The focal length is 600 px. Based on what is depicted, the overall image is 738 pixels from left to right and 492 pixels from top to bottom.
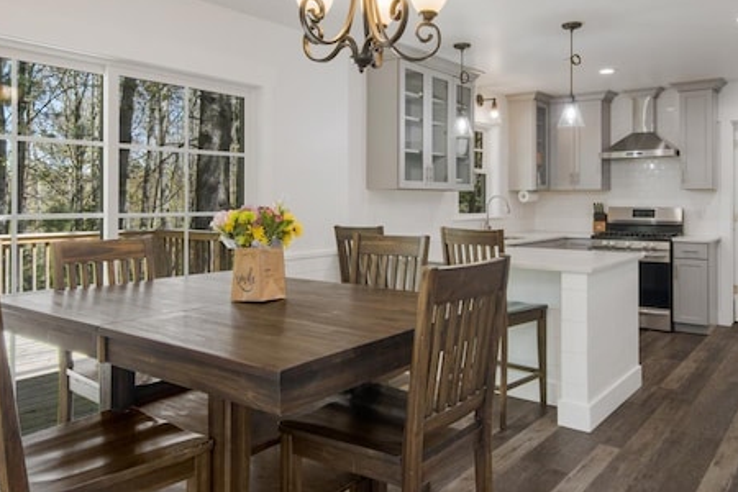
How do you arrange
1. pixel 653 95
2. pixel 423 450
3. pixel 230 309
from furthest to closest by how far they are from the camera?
1. pixel 653 95
2. pixel 230 309
3. pixel 423 450

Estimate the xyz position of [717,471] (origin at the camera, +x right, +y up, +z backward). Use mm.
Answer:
(1570, -1013, -2661)

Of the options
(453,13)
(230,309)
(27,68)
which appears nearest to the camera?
(230,309)

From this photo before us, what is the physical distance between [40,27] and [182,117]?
88 centimetres

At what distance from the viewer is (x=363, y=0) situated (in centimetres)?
200

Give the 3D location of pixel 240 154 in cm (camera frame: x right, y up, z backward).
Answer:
(-81, 58, -382)

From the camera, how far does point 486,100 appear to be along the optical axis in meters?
6.10

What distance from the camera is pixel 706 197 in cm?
574

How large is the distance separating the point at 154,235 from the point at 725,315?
206 inches

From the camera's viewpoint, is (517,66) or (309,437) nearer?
(309,437)

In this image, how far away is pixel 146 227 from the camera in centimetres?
335

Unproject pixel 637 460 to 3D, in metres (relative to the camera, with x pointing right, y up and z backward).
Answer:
(1.26, -1.00, -2.80)

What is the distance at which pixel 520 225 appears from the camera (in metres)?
6.68

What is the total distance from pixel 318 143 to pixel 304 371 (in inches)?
117

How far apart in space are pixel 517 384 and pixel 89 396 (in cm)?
215

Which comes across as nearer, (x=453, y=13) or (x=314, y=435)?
(x=314, y=435)

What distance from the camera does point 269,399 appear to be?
1.30 metres

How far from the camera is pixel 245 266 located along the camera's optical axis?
2.07 meters

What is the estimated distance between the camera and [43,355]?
10.2 feet

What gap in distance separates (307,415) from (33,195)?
192 centimetres

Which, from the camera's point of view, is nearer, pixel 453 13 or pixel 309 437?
pixel 309 437

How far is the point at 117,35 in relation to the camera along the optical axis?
10.0 feet

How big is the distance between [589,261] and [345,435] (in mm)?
2128
